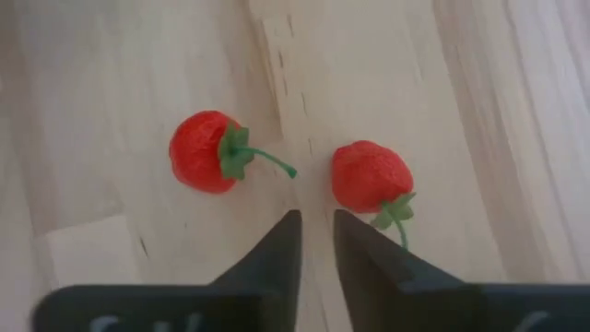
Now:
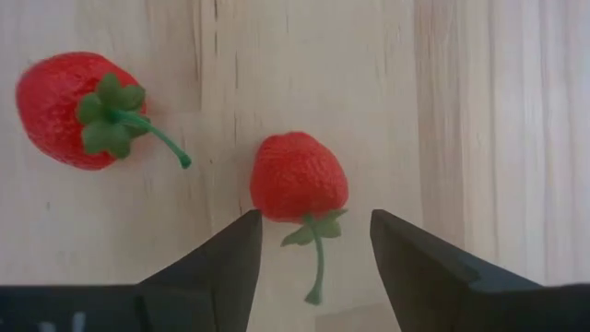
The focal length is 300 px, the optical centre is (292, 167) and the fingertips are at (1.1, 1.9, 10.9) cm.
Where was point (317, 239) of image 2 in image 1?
[397, 222]
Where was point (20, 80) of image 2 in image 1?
[174, 138]
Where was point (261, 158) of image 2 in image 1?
[336, 166]
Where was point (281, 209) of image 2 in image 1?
[362, 202]
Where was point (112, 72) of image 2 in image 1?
[228, 121]
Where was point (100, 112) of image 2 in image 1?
[227, 149]
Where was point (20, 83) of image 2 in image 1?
[174, 139]
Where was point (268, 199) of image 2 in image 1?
[350, 196]
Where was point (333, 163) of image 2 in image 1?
[396, 159]
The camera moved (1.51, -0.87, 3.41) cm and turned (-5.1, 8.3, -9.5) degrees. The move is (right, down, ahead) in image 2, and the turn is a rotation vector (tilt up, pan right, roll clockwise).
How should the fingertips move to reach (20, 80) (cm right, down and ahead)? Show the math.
Same point in image 1: (174, 138)
Lens distortion: small
Without the rotation = (174, 138) rotated by (5.1, -8.3, 9.5) degrees = (128, 83)
Parallax in x = 128 - 20 = 108 px
Pixels from centre = 128 - 292 = -164 px
Depth = (focal length * move right - pixels from centre * move ahead) / parallax = (300 * 1.51 - (-164) * 3.41) / 108 = (453 - (-559.24)) / 108 = 1012.24 / 108 = 9.4 cm
Right of the camera ≈ -8.6 cm
Down from the camera ≈ -2.8 cm
From the fingertips = (right, down, depth) - fingertips = (-8.6, -2.8, 9.4) - (1.1, 1.9, 10.9) = (-9.7, -4.7, -1.5) cm
Between the fingers? no
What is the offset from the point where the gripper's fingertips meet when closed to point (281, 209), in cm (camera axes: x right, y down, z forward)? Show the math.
Same point in image 1: (362, 202)
Lens distortion: small
Without the rotation = (362, 202) rotated by (5.1, -8.3, 9.5) degrees = (313, 182)
Parallax in x = 313 - 281 = 32 px
Pixels from centre = 313 - 292 = 21 px
Depth = (focal length * move right - pixels from centre * move ahead) / parallax = (300 * 1.51 - 21 * 3.41) / 32 = (453 - 71.61) / 32 = 381.39 / 32 = 11.9 cm
Right of the camera = (x - centre x) * depth / focal length = (281 - 292) * 11.9 / 300 = -0.4 cm
Down from the camera = (y - centre y) * depth / focal length = (209 - 167) * 11.9 / 300 = 1.7 cm
From the fingertips = (right, down, depth) - fingertips = (-0.4, 1.7, 11.9) - (1.1, 1.9, 10.9) = (-1.5, -0.2, 1.0) cm
Between the fingers? maybe
